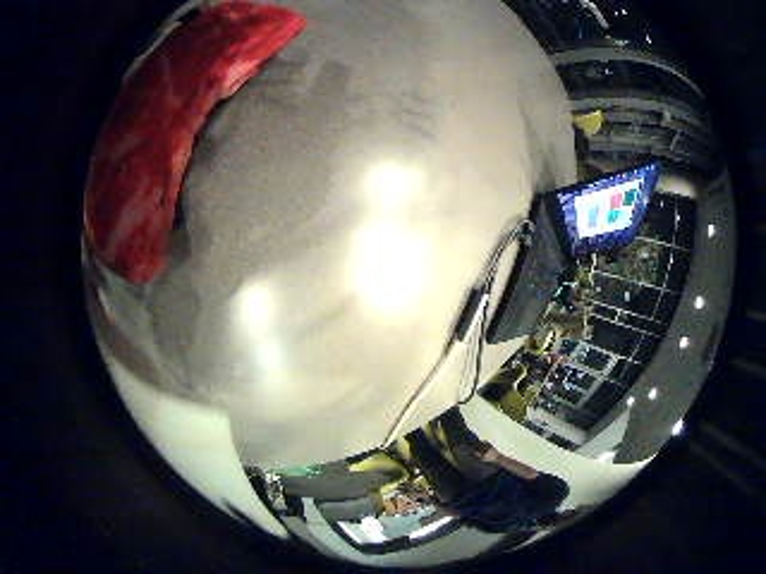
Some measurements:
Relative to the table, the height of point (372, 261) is 0.0 centimeters.
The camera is 11.1 centimeters above the table.
